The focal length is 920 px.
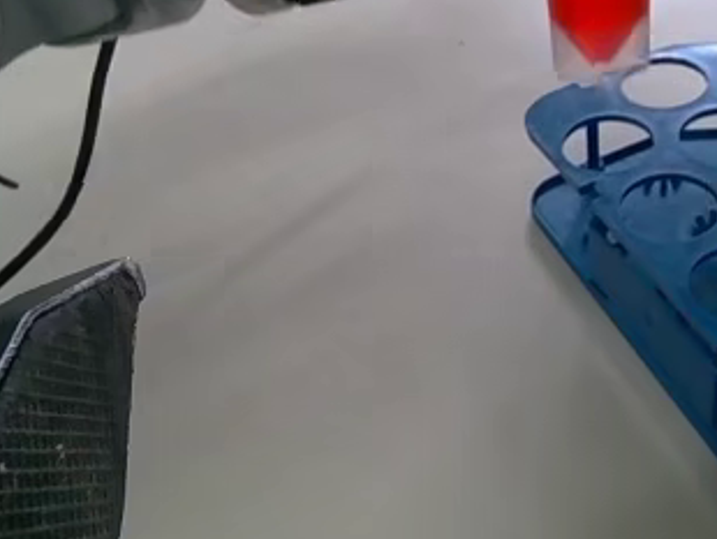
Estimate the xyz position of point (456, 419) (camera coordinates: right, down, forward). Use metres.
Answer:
(0.030, 0.045, 0.279)

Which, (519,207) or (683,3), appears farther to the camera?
(683,3)

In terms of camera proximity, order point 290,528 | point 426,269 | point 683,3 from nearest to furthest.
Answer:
point 290,528 → point 426,269 → point 683,3

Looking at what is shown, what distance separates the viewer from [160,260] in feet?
1.11

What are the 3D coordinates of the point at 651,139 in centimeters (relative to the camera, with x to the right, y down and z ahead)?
(9.5, -4.2, 29.1)

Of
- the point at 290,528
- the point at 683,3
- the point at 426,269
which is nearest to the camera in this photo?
the point at 290,528

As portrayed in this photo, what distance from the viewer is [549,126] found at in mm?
289

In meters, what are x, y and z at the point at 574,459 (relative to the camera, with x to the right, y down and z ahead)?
(0.062, 0.054, 0.264)

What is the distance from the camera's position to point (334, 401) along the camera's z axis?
28.9 cm

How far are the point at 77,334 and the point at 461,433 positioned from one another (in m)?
0.20

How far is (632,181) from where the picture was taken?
0.900 ft

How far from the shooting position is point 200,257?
0.34 m

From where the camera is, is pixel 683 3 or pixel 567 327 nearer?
pixel 567 327

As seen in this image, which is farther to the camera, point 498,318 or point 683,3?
point 683,3

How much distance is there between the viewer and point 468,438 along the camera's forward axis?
0.27m

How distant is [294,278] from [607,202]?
114mm

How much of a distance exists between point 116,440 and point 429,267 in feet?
0.78

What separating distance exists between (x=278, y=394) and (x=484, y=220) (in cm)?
10.2

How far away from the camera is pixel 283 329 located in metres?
0.31

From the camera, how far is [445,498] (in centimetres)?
26.1

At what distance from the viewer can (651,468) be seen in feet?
0.85

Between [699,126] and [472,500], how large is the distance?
5.46 inches

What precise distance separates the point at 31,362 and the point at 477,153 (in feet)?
0.99
